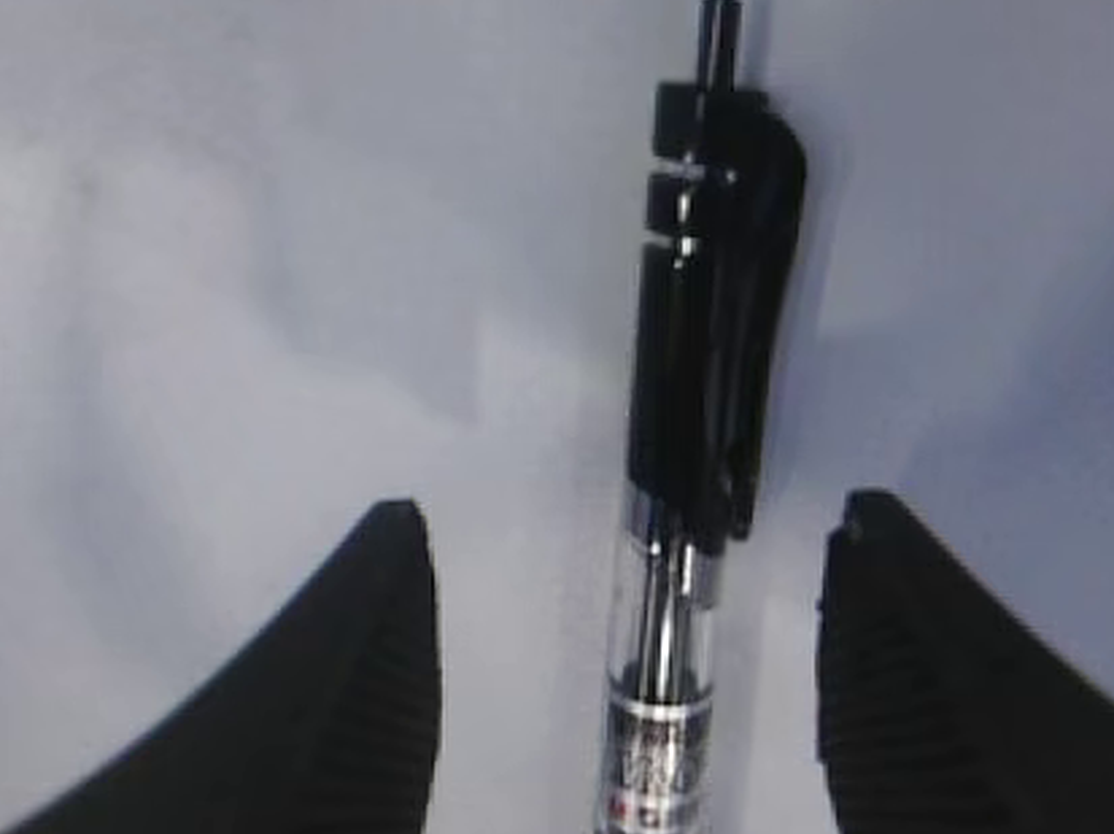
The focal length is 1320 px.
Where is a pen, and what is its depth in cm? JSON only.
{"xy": [729, 165], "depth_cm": 13.1}
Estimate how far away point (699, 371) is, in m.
0.135
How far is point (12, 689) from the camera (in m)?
0.172
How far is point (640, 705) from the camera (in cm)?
14.3
